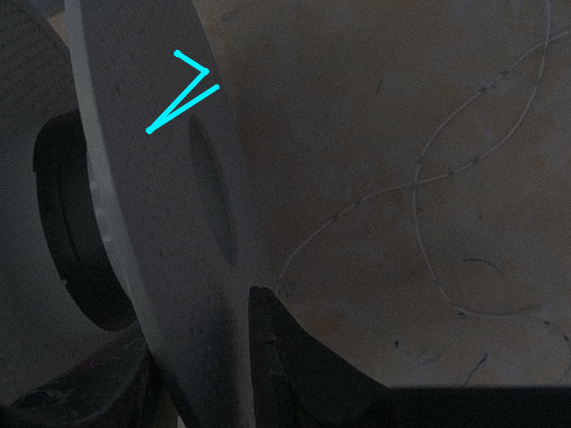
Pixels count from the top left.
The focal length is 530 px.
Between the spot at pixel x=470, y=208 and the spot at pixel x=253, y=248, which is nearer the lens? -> spot at pixel x=253, y=248
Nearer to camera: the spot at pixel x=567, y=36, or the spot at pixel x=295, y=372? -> spot at pixel x=295, y=372
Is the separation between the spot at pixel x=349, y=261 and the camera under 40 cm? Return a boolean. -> true
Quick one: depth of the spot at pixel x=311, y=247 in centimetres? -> 28.2
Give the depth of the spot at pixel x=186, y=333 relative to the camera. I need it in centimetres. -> 10.5
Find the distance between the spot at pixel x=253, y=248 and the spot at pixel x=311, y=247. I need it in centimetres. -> 6.6
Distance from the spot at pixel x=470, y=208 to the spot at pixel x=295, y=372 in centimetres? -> 21.3
